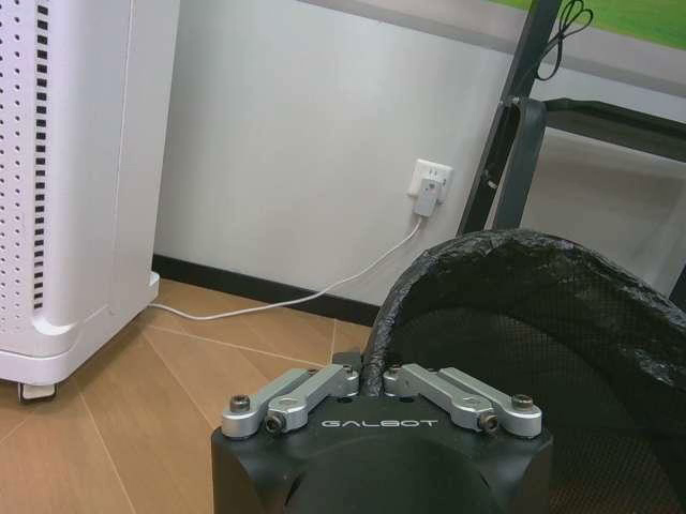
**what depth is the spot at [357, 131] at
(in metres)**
0.945 m.

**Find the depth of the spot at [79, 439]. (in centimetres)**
55.7 cm.

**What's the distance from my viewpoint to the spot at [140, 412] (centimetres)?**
62.7 cm.

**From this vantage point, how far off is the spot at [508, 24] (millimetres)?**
866 mm.

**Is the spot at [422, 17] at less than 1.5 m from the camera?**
Yes.

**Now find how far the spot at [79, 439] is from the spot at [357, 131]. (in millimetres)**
760 mm.

